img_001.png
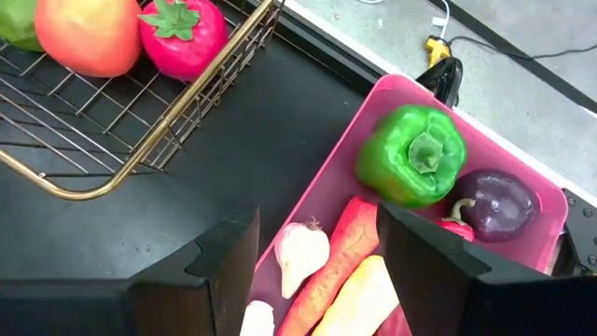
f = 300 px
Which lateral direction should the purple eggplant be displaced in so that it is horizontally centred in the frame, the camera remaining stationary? Left
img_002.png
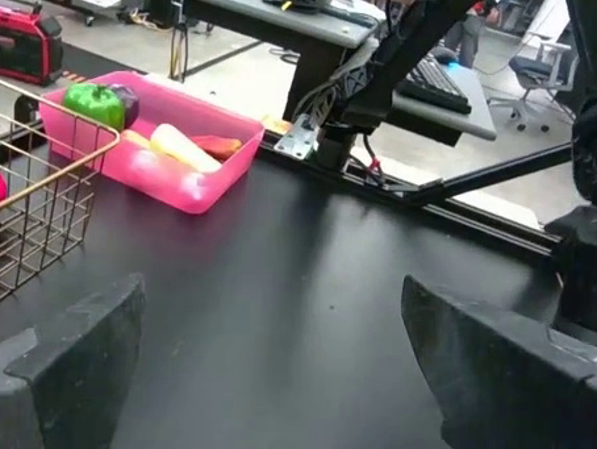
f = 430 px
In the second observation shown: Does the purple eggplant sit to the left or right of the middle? Left
